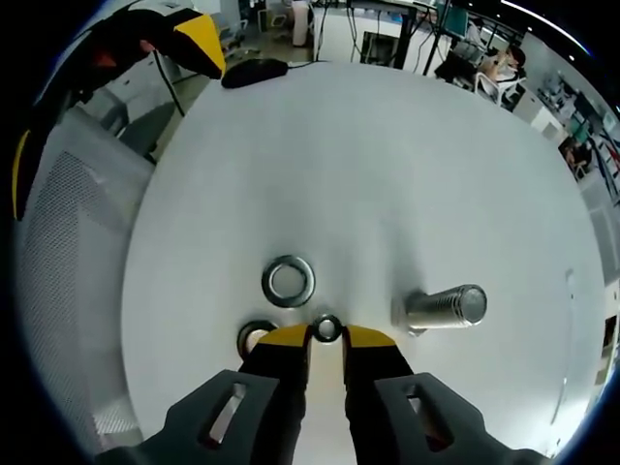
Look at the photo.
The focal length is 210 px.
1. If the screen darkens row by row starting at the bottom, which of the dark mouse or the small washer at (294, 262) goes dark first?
the small washer
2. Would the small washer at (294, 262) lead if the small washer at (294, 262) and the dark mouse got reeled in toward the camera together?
yes
